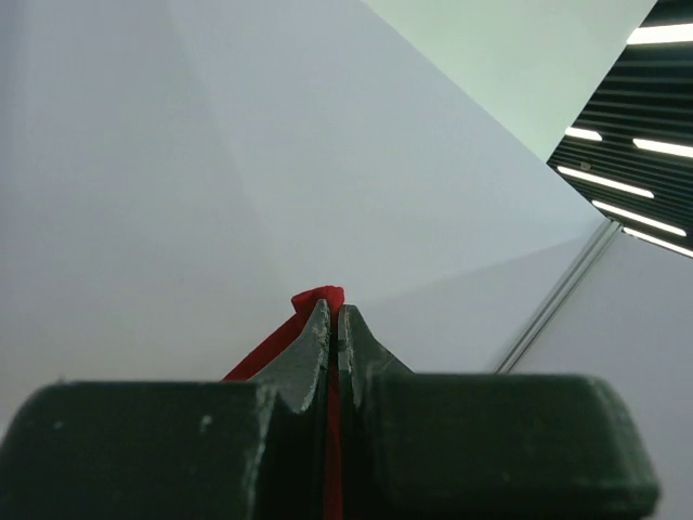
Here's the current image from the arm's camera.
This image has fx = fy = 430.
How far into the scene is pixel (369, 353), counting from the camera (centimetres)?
Roughly 10 centimetres
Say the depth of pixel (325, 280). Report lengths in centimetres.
Roughly 82 centimetres
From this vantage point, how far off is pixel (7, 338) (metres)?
Roughly 0.67 metres
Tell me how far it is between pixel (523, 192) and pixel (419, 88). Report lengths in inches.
Roughly 13 inches
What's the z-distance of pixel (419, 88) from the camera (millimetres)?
Roughly 730 millimetres
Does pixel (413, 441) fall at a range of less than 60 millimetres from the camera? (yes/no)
Yes
